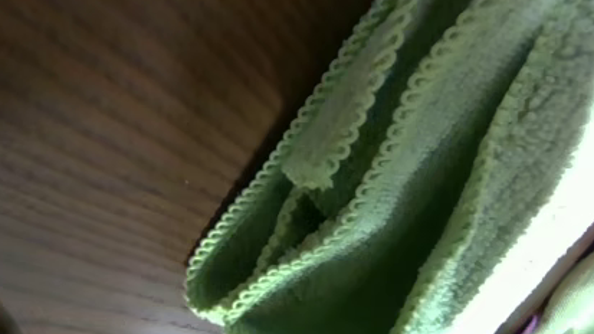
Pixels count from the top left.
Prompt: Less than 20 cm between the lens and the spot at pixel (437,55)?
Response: Yes

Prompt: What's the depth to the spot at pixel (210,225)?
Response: 11.1 cm

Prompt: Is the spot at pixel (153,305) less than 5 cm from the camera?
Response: No

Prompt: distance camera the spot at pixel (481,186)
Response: 8.8 cm

